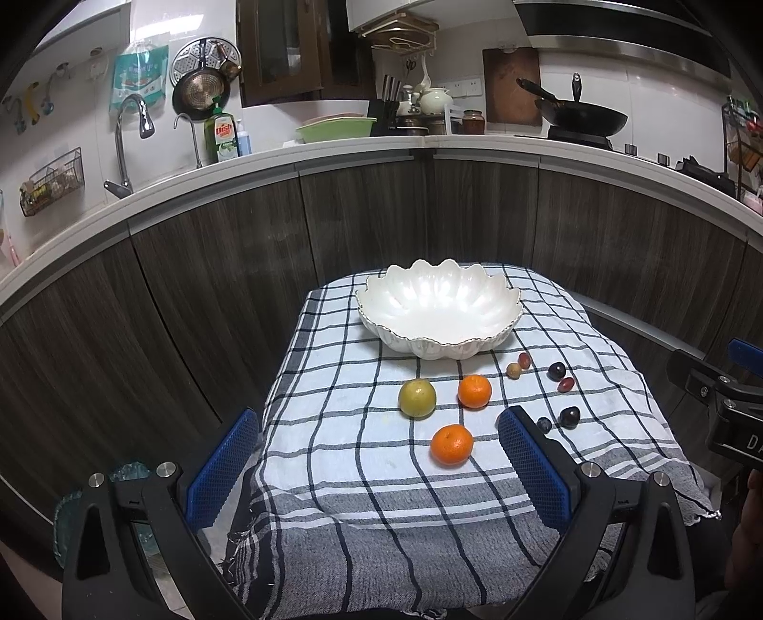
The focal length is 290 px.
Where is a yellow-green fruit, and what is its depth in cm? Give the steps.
Pixel: (416, 398)
Opposite edges: (417, 378), (417, 419)
Size in the image = 419 − 378 = 41 px
Actual size ≈ 5.1 cm
Depth = focal length × actual size ÷ size in the image = 290 × 5.1 ÷ 41 = 36.1 cm
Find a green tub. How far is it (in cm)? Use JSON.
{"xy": [334, 129], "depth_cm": 88.8}
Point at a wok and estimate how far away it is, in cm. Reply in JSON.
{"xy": [586, 117], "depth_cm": 50.4}
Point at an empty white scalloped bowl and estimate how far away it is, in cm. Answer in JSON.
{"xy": [439, 310], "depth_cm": 55.3}
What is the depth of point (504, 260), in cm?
79.0
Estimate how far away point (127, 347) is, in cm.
45.4
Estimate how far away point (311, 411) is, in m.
0.375
